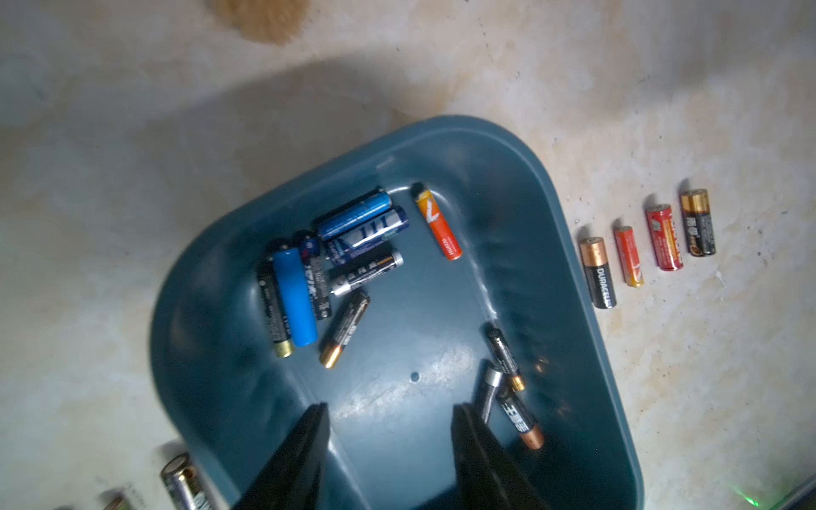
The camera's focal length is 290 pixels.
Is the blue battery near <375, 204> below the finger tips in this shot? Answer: No.
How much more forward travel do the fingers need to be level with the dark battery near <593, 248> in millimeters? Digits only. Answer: 120
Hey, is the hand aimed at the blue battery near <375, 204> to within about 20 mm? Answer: No.
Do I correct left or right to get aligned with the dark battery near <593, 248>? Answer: right
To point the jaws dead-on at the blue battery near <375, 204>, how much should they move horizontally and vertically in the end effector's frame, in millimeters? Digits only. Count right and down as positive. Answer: -11, -44
